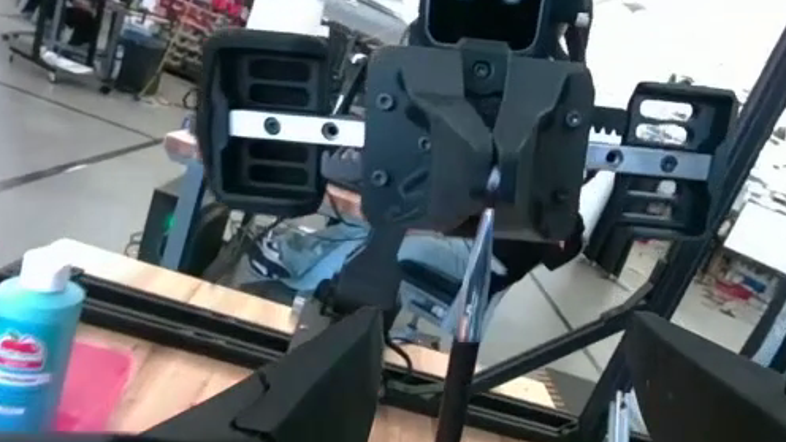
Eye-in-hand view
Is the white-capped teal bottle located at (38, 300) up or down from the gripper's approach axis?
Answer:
down
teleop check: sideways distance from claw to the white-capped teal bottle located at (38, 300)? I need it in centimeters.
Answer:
31.0 centimeters to the left
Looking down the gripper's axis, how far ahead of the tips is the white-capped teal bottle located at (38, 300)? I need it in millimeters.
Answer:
229 millimeters
